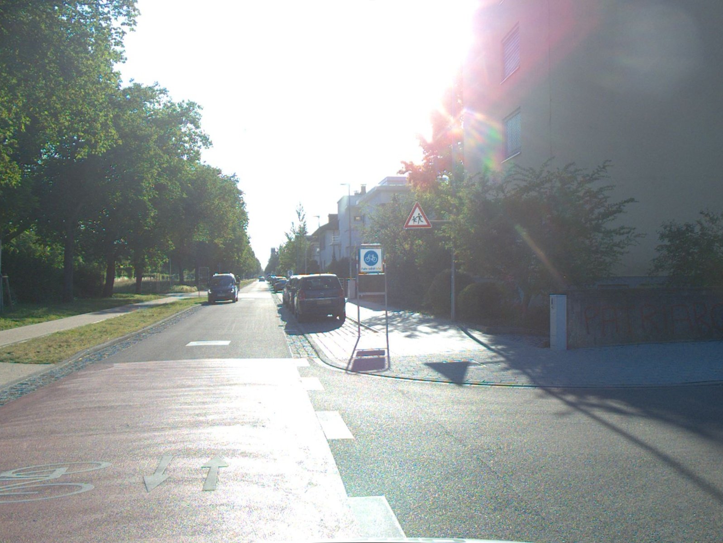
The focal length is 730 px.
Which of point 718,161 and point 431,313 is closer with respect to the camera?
point 718,161

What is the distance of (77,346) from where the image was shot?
1742cm

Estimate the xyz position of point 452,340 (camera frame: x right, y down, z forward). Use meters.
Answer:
(2.10, 1.51, 16.79)

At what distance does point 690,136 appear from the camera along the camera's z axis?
22018 mm

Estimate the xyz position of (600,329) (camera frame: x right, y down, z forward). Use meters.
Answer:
(4.47, 1.04, 13.61)

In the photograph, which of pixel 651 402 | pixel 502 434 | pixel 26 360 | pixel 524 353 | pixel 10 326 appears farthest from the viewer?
pixel 10 326

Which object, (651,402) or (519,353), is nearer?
(651,402)

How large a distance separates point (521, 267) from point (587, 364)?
24.4 feet

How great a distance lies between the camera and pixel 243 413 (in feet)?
27.0

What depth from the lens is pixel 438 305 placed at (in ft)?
81.9

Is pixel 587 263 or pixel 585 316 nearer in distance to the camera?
pixel 585 316

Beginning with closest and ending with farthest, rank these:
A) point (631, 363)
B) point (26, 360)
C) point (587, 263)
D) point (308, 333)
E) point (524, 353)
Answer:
point (631, 363)
point (524, 353)
point (26, 360)
point (587, 263)
point (308, 333)

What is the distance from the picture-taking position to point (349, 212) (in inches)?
3089

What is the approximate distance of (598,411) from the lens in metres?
8.15

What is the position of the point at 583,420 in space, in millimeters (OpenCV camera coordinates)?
(2354, 1504, 7729)

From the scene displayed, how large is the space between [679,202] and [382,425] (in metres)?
17.6

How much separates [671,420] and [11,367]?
37.7ft

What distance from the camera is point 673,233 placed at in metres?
19.8

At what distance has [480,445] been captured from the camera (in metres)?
6.49

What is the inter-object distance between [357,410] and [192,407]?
1.95 metres

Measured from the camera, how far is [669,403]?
8679 mm

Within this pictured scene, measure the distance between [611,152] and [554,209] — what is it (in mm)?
3416

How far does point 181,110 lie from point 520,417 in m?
48.0
